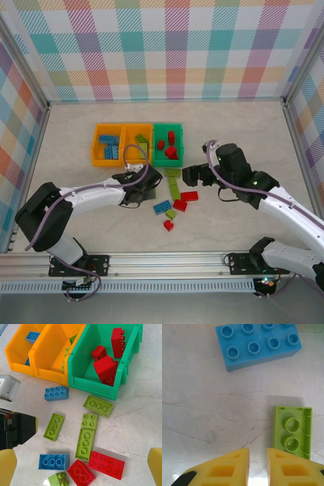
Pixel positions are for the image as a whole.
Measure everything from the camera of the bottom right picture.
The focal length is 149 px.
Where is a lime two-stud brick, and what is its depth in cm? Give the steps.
Location: (292, 433)
Opposite edges: (272, 431), (310, 433)
Size in pixels = √((310 − 272)² + (433 − 431)²) = 38 px
Physical size ≈ 3.4 cm
Depth = focal length × physical size / size in pixels = 149 × 3.4 / 38 = 13.3 cm
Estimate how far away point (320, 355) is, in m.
0.143
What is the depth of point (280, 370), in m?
0.137
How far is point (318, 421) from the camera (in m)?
0.141
